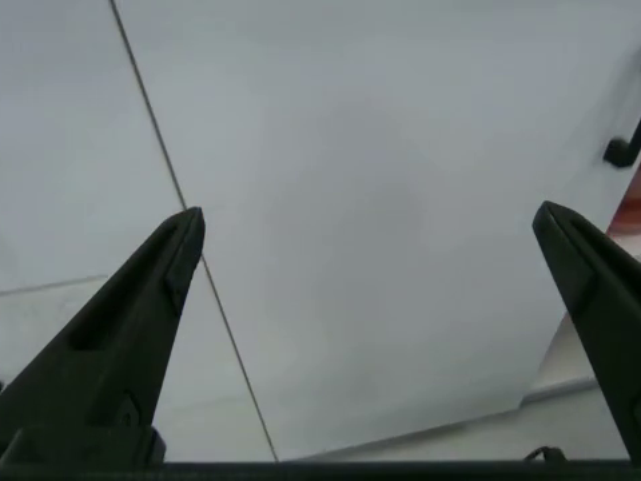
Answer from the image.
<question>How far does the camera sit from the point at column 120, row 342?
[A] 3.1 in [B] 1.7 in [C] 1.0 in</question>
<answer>[A]</answer>
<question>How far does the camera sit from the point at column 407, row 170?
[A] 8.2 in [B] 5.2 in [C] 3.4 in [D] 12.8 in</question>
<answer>[D]</answer>
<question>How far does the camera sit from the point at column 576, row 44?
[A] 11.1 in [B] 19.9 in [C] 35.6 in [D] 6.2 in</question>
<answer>[A]</answer>
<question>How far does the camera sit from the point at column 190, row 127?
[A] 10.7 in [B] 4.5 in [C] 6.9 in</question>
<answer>[A]</answer>
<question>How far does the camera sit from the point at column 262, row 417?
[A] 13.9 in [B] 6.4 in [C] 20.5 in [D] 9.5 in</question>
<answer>[C]</answer>
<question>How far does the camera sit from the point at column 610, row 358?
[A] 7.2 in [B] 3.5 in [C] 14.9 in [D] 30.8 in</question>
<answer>[B]</answer>
